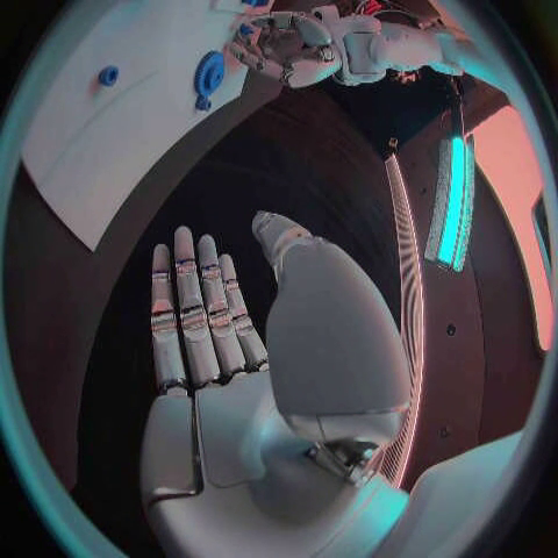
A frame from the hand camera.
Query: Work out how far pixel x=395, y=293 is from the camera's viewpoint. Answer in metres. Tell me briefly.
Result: Measured from the camera, pixel x=395, y=293 is 1.357 m away.
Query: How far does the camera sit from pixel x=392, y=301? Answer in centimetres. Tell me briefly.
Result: Measured from the camera, pixel x=392, y=301 is 127.9 cm away.
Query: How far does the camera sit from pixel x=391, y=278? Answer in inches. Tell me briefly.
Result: The z-distance from the camera to pixel x=391, y=278 is 52.9 in.
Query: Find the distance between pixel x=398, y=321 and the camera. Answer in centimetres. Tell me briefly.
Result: The range from the camera to pixel x=398, y=321 is 129.0 cm.
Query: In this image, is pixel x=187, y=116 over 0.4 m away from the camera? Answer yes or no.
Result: No
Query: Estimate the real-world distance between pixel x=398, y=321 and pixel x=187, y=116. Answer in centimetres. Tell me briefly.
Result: Between pixel x=398, y=321 and pixel x=187, y=116, the distance is 188.3 cm.
